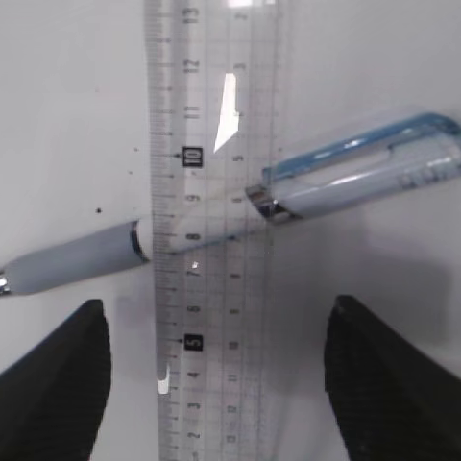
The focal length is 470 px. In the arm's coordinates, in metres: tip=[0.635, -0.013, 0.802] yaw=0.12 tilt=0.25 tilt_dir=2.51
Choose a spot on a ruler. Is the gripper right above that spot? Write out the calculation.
Ruler: at (214, 50)
Where the gripper would land: (220, 296)
Offset right in the image ≈ -0.002 m
Offset up in the image ≈ 0.064 m
Image right, in the arm's axes = (cos(yaw), sin(yaw)) = (cos(0.12), sin(0.12)) = (0.993, 0.120)
Image up, in the arm's axes = (-sin(yaw), cos(yaw)) = (-0.120, 0.993)
Move = offset right × image right + offset up × image up = -0.002 × (0.993, 0.120) + 0.064 × (-0.120, 0.993) = (-0.010, 0.063) m
Target = tip + move = (0.635, -0.013) + (-0.010, 0.063) = (0.625, 0.050) m
Distance to move = √((-0.010)² + 0.063²) = 0.064 m
Lined up (within 0.02 m)? 0.064 ≥ 0.02, so no
